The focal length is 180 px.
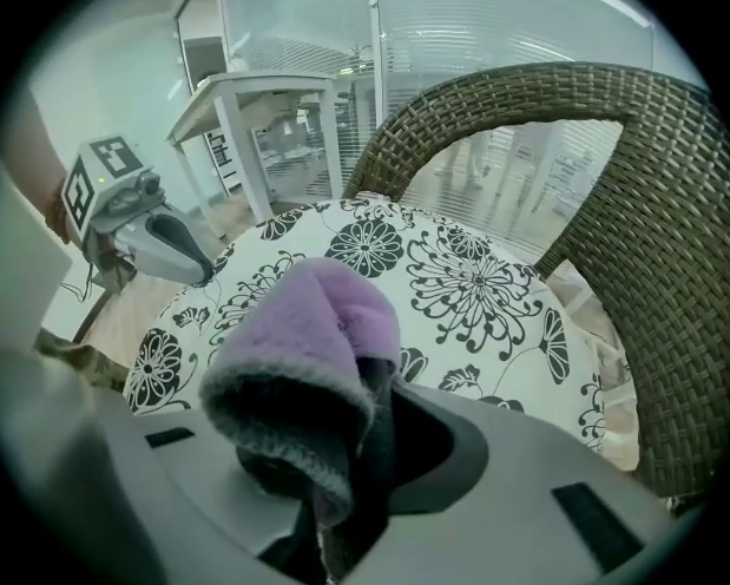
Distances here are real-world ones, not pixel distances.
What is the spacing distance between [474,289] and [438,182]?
35.22 inches

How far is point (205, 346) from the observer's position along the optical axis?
10.9 cm

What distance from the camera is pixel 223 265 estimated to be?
15.7 centimetres

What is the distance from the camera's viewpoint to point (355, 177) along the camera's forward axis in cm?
22.0

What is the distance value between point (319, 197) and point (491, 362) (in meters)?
1.28

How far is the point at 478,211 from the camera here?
0.79 metres

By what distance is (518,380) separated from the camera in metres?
0.10

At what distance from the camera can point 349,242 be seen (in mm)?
193

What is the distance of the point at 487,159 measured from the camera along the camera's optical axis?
2.001 feet

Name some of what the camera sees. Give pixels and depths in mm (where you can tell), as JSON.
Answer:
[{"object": "seat", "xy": [480, 286], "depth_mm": 160}, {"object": "cloth", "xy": [301, 356]}, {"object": "white table", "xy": [256, 97]}]

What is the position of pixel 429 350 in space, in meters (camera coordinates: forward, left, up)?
(0.121, -0.047, -0.042)

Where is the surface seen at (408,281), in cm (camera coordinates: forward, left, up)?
(16.4, -4.1, 1.0)

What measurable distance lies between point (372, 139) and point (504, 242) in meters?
0.93

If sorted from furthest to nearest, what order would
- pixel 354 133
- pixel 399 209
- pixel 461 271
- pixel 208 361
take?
pixel 354 133 > pixel 399 209 > pixel 461 271 > pixel 208 361

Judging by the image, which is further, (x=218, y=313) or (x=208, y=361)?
(x=218, y=313)

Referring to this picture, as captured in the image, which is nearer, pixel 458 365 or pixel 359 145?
pixel 458 365

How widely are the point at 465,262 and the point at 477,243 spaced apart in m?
0.03

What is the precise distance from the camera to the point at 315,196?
1124 millimetres
